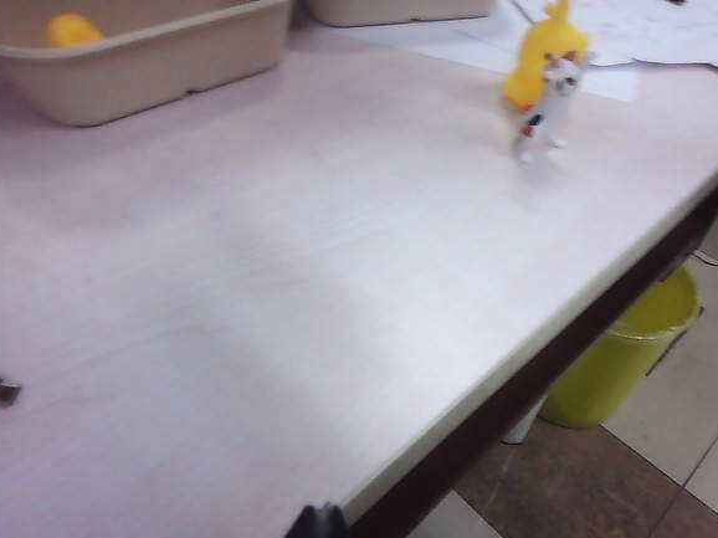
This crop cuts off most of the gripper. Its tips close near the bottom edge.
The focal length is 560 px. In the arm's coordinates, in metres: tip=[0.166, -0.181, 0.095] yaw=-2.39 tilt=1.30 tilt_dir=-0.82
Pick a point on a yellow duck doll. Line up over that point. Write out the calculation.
Yellow duck doll: at (552, 36)
Where the gripper would land: below the image
Offset right in the image ≈ 0.102 m
Offset up in the image ≈ 0.289 m
Image right, in the arm's axes = (cos(yaw), sin(yaw)) = (cos(-2.39), sin(-2.39)) = (-0.731, -0.683)
Image up, in the arm's axes = (-sin(yaw), cos(yaw)) = (0.683, -0.731)
Move = offset right × image right + offset up × image up = 0.102 × (-0.731, -0.683) + 0.289 × (0.683, -0.731) = (0.123, -0.281) m
New position = tip + move = (0.166, -0.181) + (0.123, -0.281) = (0.289, -0.462) m
Length of the move = √(0.123² + (-0.281)²) = 0.307 m
Lined up before moving (within 0.02 m)? 0.307 ≥ 0.02, so no
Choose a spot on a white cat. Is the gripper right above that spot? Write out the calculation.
White cat: at (563, 75)
Where the gripper would land: below the image
Offset right in the image ≈ 0.098 m
Offset up in the image ≈ 0.240 m
Image right, in the arm's axes = (cos(yaw), sin(yaw)) = (cos(-2.39), sin(-2.39)) = (-0.731, -0.683)
Image up, in the arm's axes = (-sin(yaw), cos(yaw)) = (0.683, -0.731)
Move = offset right × image right + offset up × image up = 0.098 × (-0.731, -0.683) + 0.240 × (0.683, -0.731) = (0.092, -0.242) m
New position = tip + move = (0.166, -0.181) + (0.092, -0.242) = (0.258, -0.423) m
Length of the move = √(0.092² + (-0.242)²) = 0.259 m
Lined up (within 0.02 m)? 0.259 ≥ 0.02, so no
